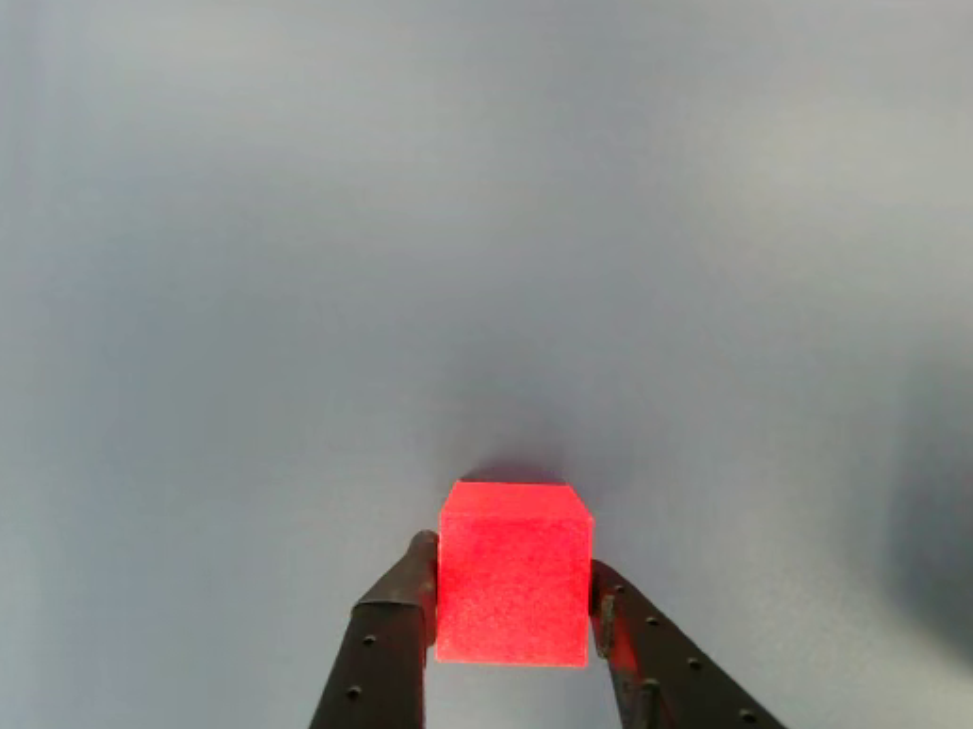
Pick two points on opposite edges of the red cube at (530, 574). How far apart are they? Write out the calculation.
Physical span ~ 4.0 cm
Endpoints: (437, 571), (590, 576)
Span in pixels = sqrt((590 - 437)**2 + (576 - 571)**2) = 153 px
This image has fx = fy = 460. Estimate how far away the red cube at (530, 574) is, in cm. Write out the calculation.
Depth = focal length * physical span / span in pixels = 460 * 4.0 / 153 = 12.0 cm
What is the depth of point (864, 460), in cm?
16.2
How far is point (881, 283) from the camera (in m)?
0.158
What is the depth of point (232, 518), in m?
0.165
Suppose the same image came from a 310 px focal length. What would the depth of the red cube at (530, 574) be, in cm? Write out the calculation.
Depth = focal length * physical span / span in pixels = 310 * 4.0 / 153 = 8.1 cm
